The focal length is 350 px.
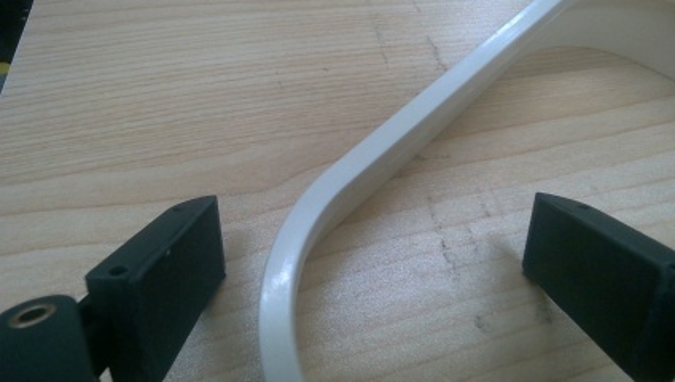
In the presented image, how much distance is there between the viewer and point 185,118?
0.125 metres

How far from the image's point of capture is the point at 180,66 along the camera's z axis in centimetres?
13.6

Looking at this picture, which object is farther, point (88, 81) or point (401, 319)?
point (88, 81)

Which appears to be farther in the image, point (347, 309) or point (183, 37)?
point (183, 37)

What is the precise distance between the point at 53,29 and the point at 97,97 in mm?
48

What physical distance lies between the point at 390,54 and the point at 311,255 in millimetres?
88

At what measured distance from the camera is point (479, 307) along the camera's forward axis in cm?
9.5

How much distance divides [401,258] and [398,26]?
10.2 cm

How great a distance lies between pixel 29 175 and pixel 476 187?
0.483 feet

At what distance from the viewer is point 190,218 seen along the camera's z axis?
0.240 ft

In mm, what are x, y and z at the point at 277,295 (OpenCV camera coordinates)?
(-12, 21, 68)

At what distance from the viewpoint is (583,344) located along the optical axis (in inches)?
3.57

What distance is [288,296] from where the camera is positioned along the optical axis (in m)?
0.068

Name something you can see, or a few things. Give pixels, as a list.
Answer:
- white hoop (374, 159)

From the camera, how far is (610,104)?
12.8 cm

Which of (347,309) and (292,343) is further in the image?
(347,309)

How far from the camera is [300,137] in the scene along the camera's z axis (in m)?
0.121

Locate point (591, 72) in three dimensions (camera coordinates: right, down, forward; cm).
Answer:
(10.0, -4.7, 13.5)
